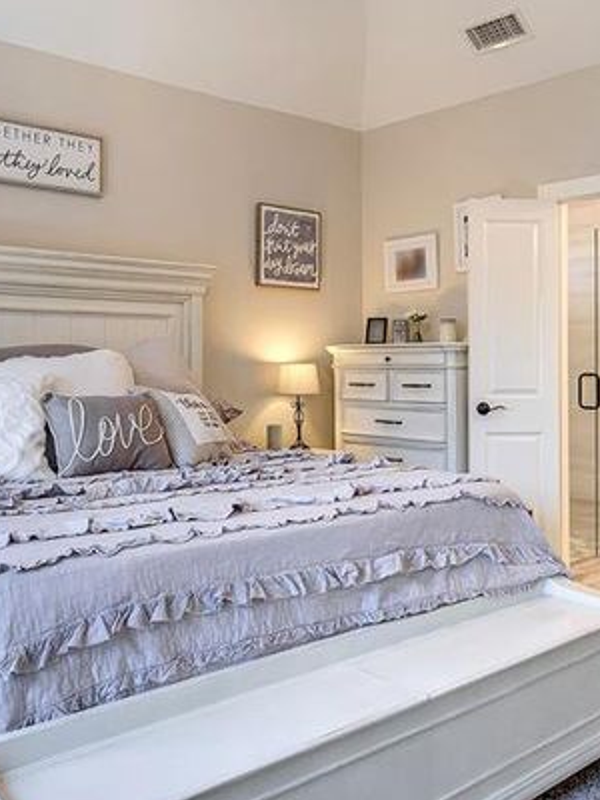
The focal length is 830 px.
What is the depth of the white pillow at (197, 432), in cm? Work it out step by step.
Edges: (165, 390), (193, 466)
True size ≈ 30.9 cm
Size in the image = √((193 - 165)² + (466 - 390)²) = 81 px
Distance from the camera = focal length × true size / size in the image = 830 × 30.9 / 81 = 316.6 cm
